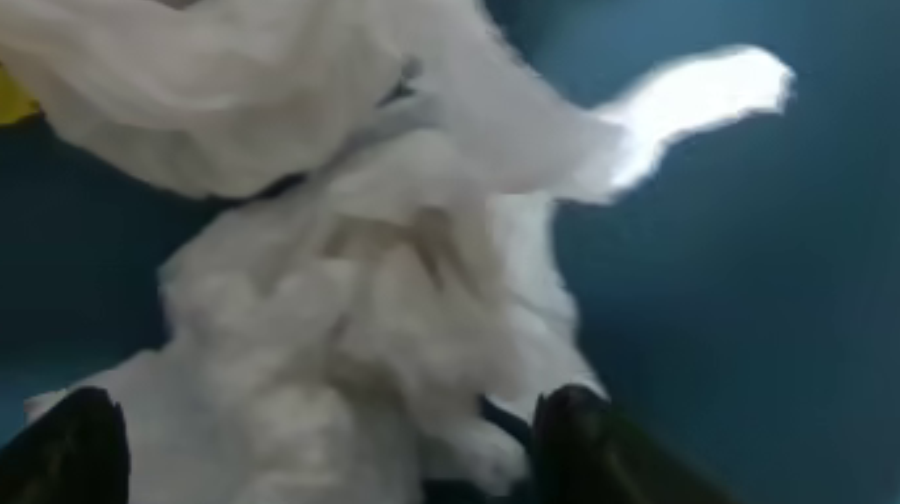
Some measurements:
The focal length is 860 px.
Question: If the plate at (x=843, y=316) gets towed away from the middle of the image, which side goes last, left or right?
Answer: left

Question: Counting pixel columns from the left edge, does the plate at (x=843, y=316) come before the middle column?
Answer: no

